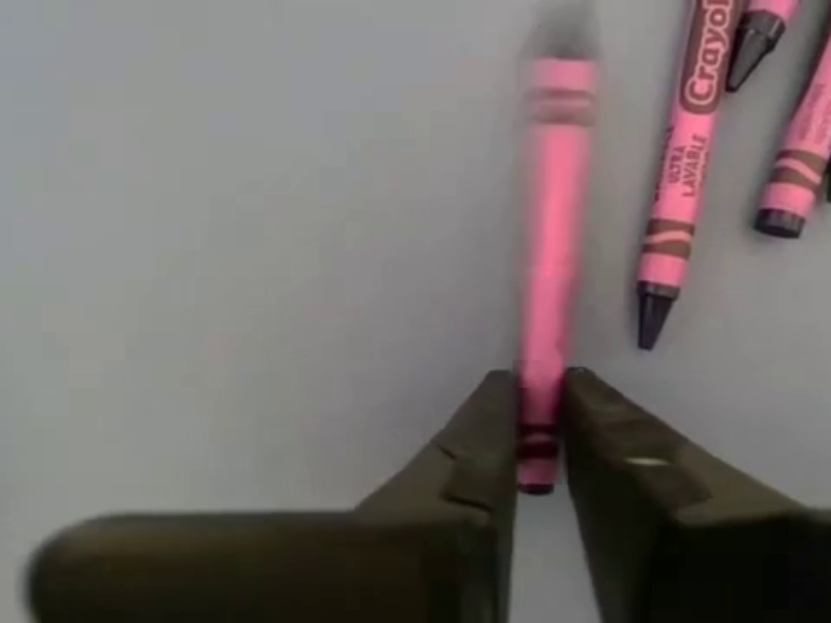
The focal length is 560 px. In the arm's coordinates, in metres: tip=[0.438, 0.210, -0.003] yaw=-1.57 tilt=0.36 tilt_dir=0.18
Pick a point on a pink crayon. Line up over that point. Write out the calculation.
Pink crayon: at (793, 184)
Where the gripper would land: (538, 405)
Error right in the picture ≈ 0.044 m
Error up in the picture ≈ 0.040 m
Picture right, in the arm's axes = (cos(yaw), sin(yaw)) = (cos(-1.57), sin(-1.57)) = (0.001, -1.000)
Picture up, in the arm's axes = (-sin(yaw), cos(yaw)) = (1.000, 0.001)
Move = error right × picture right + error up × picture up = 0.044 × (0.001, -1.000) + 0.040 × (1.000, 0.001) = (0.040, -0.044) m
Goal = tip + move = (0.438, 0.210) + (0.040, -0.044) = (0.478, 0.166) m
Distance to move = √(0.040² + (-0.044)²) = 0.059 m
Lined up before moving (within 0.02 m)? 0.059 ≥ 0.02, so no
